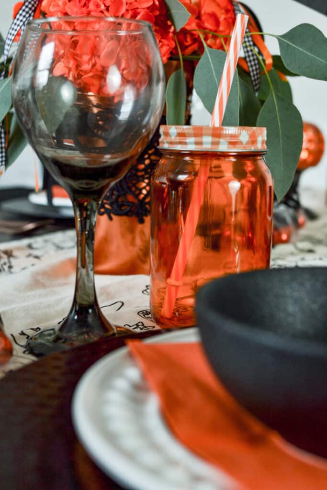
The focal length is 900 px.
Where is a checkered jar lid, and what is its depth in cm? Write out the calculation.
Position in the image: (212, 139)
Endpoints: (161, 138), (265, 139)
Size in pixels = sqrt((265 - 161)^2 + (139 - 138)^2) = 104 px
True size ≈ 6.9 cm
Depth = focal length * true size / size in pixels = 900 * 6.9 / 104 = 59.7 cm
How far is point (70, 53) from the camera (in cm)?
53.7
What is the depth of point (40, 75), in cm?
53.4
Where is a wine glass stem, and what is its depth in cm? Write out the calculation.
Position in the image: (84, 284)
Endpoints: (85, 198), (85, 339)
Size in pixels = 339 - 198 = 141 px
True size ≈ 8.9 cm
Depth = focal length * true size / size in pixels = 900 * 8.9 / 141 = 56.8 cm
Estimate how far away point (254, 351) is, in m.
0.38
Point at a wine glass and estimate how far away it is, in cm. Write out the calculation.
Position in the image: (85, 129)
Endpoints: (76, 345), (90, 16)
Size in pixels = sqrt((90 - 76)^2 + (345 - 16)^2) = 329 px
True size ≈ 20.1 cm
Depth = focal length * true size / size in pixels = 900 * 20.1 / 329 = 55.0 cm
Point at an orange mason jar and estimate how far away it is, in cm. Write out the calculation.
Position in the image: (207, 214)
Endpoints: (175, 326), (231, 127)
Size in pixels = sqrt((231 - 175)^2 + (326 - 127)^2) = 207 px
True size ≈ 14.0 cm
Depth = focal length * true size / size in pixels = 900 * 14.0 / 207 = 60.9 cm
